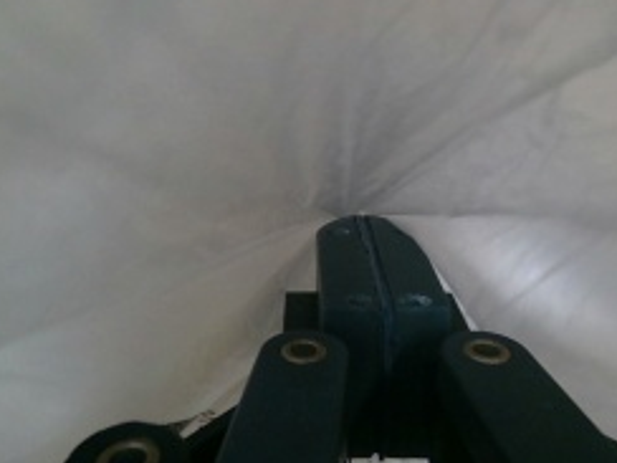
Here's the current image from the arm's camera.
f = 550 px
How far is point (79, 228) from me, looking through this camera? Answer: 17.4 cm
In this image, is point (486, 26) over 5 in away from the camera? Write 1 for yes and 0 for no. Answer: 1
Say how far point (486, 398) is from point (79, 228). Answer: 14.6 cm
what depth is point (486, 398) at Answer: 6.3 cm
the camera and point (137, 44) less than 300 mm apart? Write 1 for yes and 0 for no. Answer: 1
